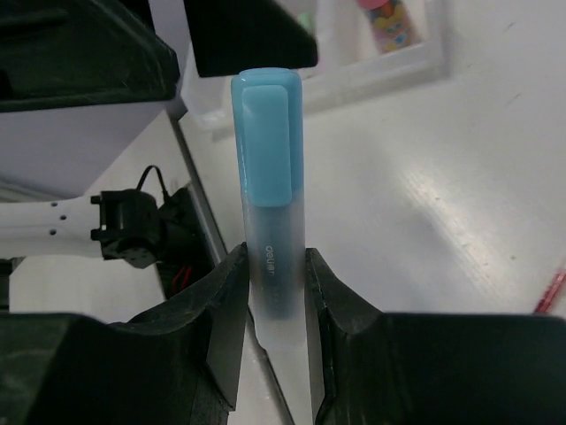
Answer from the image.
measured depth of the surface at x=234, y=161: 53.6 cm
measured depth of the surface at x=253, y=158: 11.6 cm
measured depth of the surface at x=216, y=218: 52.4 cm
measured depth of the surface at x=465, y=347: 3.2 cm
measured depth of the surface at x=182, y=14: 54.8 cm
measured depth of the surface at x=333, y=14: 40.7 cm
